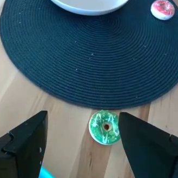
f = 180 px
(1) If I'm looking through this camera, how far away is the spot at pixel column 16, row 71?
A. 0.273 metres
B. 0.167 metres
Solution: A
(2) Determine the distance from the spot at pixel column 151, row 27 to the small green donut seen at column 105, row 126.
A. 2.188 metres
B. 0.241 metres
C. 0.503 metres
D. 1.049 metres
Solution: B
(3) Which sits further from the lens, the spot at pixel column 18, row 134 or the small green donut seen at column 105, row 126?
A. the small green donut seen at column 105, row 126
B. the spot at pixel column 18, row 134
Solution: A
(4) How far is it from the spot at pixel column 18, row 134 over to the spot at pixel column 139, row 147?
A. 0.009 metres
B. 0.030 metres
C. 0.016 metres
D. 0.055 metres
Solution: D
